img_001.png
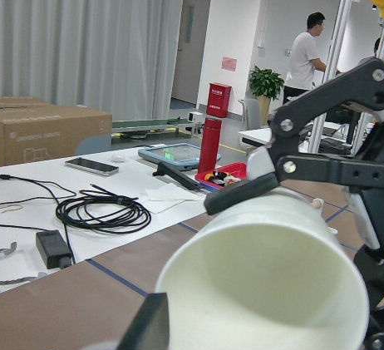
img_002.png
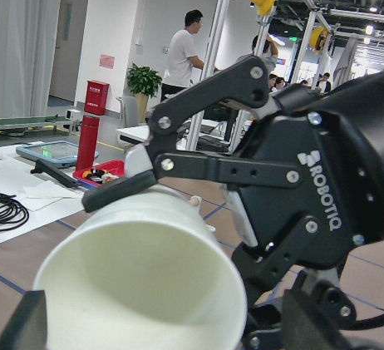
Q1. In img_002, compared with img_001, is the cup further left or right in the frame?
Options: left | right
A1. left

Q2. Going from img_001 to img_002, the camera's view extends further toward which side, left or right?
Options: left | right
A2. right

